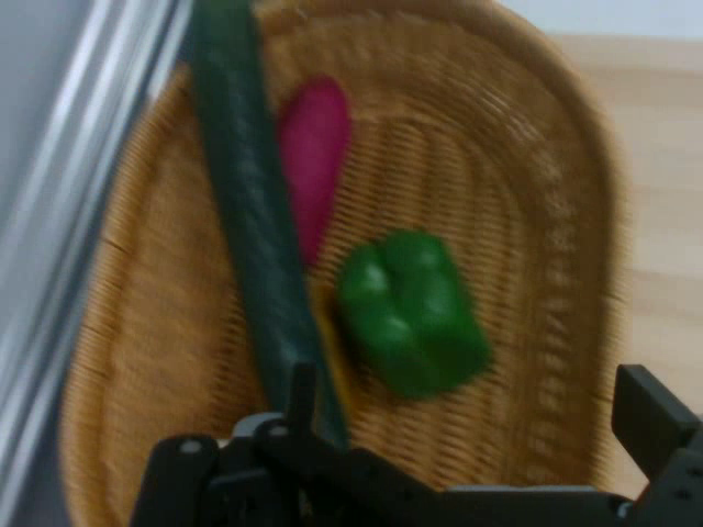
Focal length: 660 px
- Depth comparison between the magenta vegetable at x=312, y=154 and the cucumber at x=247, y=198: which is farther? Answer in a sentence.
- Of the magenta vegetable at x=312, y=154 and the cucumber at x=247, y=198, the more remote from the camera is the magenta vegetable.
- From where the camera sits, does the green bell pepper at x=412, y=314 lie nearer than the basket at x=528, y=166? Reply YES or NO.
- YES.
- Quick one: depth of the spot at x=590, y=93? In metres, please. Tell me briefly.
- The depth at the spot at x=590, y=93 is 0.32m.
- For this image, determine the depth of the spot at x=331, y=363. In metres, please. Answer in a sentence.
- The distance between the lens and the spot at x=331, y=363 is 0.33m.
- Estimate the distance that separates the cucumber at x=247, y=198 and the basket at x=528, y=166. In metres, please. Answer in a sentence.
- The vector from the cucumber at x=247, y=198 to the basket at x=528, y=166 has a length of 0.16m.
- How far does the camera sit from the spot at x=610, y=38? In metres, please. Tell me briefly.
- Measured from the camera, the spot at x=610, y=38 is 0.40m away.
